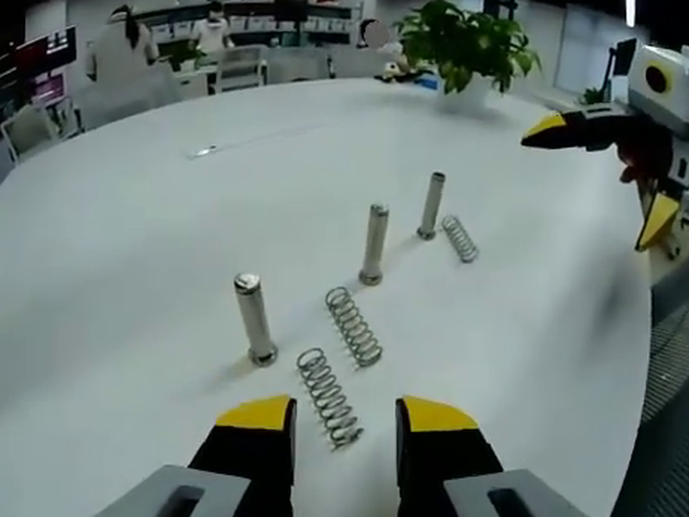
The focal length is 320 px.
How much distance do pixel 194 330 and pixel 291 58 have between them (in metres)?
2.712

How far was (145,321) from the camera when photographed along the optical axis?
7.06 inches

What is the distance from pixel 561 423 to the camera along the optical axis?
13.0 centimetres

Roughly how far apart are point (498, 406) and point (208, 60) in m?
3.733

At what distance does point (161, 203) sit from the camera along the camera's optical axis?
303mm

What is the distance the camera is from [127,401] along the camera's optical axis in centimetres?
13.2

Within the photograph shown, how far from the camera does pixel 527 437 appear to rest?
127mm

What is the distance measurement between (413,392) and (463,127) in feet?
2.080

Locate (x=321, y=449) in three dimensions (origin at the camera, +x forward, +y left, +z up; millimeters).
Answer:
(128, 11, -89)

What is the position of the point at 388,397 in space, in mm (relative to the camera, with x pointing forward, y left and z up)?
(152, -22, -72)

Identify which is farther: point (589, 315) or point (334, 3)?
point (334, 3)

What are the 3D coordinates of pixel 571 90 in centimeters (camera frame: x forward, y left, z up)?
(379.6, -388.8, 289.6)

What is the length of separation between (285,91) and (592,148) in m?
0.921

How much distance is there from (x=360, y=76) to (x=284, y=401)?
1626mm

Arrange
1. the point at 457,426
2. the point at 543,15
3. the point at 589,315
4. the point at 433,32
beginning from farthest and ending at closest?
1. the point at 543,15
2. the point at 433,32
3. the point at 589,315
4. the point at 457,426

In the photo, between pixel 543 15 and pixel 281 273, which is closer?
pixel 281 273

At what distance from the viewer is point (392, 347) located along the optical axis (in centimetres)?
17.7

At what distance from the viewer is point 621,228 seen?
1.046ft

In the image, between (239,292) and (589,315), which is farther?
(589,315)

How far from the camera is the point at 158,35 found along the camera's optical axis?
335.7cm

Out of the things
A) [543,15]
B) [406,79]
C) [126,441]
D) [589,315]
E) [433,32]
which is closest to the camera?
[126,441]

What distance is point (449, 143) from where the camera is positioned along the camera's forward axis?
1.671ft

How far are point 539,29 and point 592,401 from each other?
6413 millimetres
